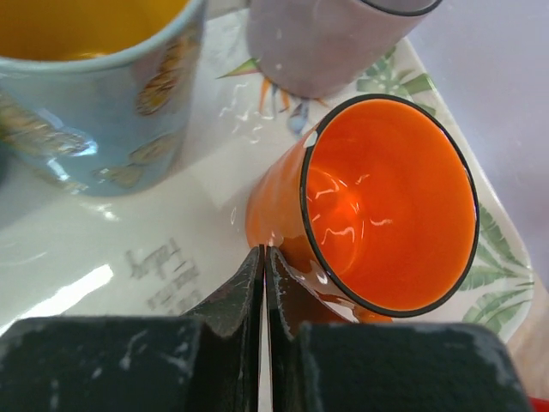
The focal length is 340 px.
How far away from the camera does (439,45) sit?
0.265m

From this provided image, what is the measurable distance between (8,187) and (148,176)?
69 millimetres

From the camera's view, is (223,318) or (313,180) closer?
(223,318)

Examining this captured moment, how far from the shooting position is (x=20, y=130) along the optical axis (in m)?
0.092

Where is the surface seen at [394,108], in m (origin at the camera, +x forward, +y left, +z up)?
(0.142, -0.051, 0.042)

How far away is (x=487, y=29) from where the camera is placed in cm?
23.5

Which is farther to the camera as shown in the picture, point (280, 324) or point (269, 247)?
point (269, 247)

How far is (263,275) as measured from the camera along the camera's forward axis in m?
0.112

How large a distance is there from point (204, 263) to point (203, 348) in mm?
158

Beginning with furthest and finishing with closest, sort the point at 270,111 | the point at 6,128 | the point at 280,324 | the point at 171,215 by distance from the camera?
the point at 270,111 > the point at 171,215 > the point at 6,128 > the point at 280,324

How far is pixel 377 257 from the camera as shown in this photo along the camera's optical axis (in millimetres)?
185

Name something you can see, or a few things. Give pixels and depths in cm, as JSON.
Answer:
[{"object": "floral tray", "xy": [103, 249], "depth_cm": 17.1}, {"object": "blue mug", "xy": [86, 112], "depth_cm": 8.7}, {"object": "lilac mug", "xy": [326, 43], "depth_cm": 17.1}]

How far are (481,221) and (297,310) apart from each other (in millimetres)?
246

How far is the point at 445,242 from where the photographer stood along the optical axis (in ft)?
0.485

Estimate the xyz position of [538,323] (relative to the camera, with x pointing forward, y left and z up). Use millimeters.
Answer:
(277, -220, -95)

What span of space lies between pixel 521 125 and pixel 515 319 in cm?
14.6

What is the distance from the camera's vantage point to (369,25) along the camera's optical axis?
154 mm

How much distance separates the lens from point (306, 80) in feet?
0.674
